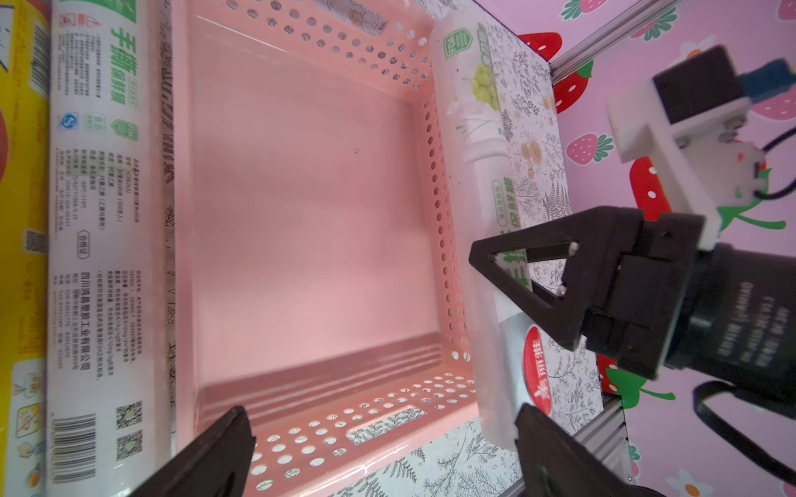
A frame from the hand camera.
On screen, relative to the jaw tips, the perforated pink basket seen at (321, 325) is higher.
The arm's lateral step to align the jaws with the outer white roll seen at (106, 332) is 0.14 m to the left.
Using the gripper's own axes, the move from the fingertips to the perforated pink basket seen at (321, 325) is 0.06 m to the left, 0.08 m down and 0.13 m forward.
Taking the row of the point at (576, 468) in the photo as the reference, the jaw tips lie above it.
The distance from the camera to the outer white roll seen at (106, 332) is 0.14 m.
